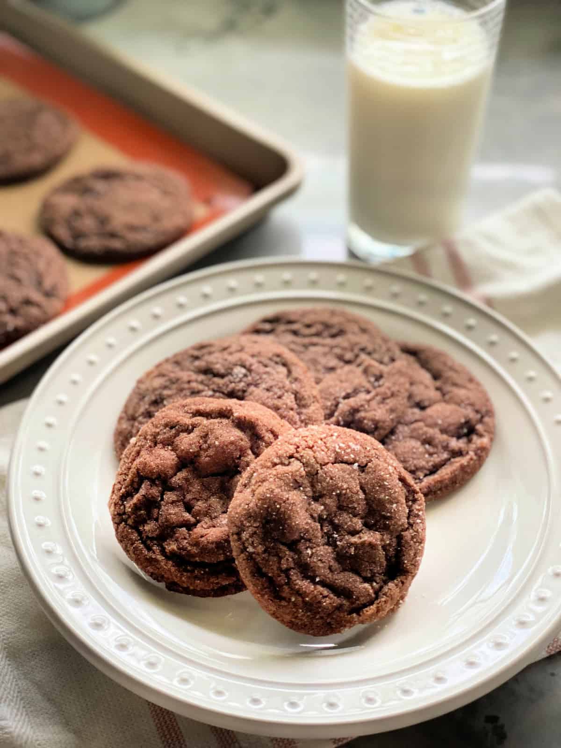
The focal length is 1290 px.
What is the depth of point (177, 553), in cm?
44.9
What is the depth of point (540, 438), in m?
0.50
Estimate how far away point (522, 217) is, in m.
0.63
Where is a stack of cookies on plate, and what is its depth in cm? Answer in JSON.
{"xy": [295, 465], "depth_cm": 43.9}
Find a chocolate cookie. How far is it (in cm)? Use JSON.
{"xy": [224, 380], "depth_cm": 49.7}
